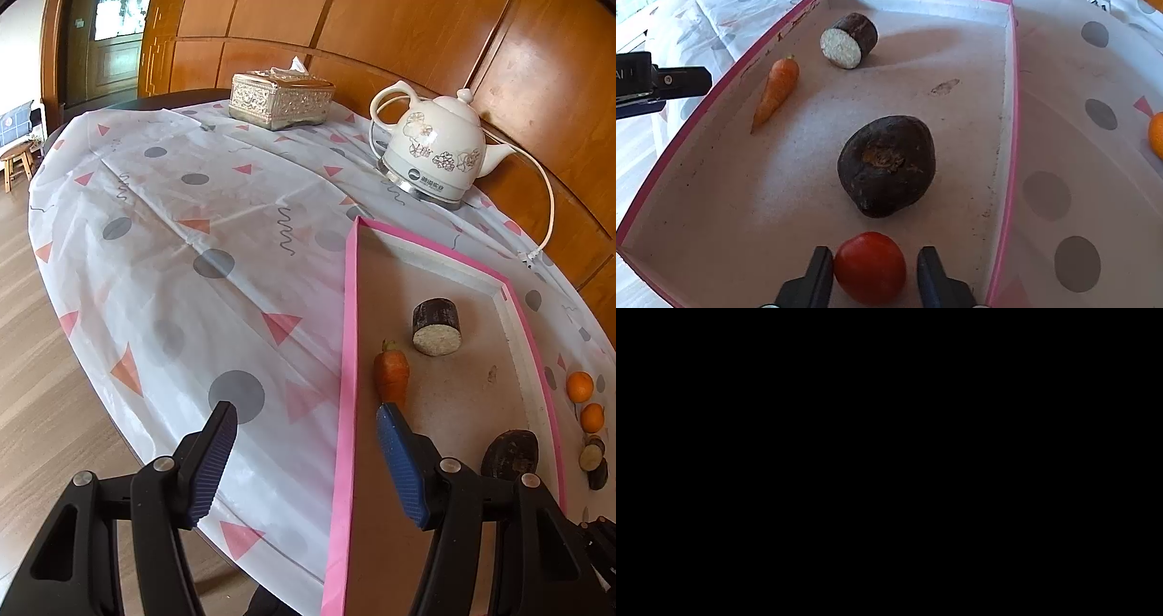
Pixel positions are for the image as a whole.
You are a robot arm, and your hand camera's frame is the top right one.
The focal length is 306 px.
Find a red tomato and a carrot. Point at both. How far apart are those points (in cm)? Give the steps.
Red tomato: pixel (872, 268), depth ≈ 10.9 cm
Carrot: pixel (777, 93), depth ≈ 19.6 cm
Gap in the image plane ≈ 11.0 cm
Depth gap = 19.6 - 10.9 = 8.7 cm
Distance = sqrt(gap in the image plane^2 + depth gap^2) = sqrt(11.0^2 + 8.7^2) = 14.0 cm
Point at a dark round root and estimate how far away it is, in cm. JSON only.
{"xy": [887, 165], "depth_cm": 13.4}
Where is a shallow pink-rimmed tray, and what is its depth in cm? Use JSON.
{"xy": [1013, 105], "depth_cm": 14.9}
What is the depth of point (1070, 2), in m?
0.229
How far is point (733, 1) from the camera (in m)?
0.371
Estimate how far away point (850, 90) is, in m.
0.205
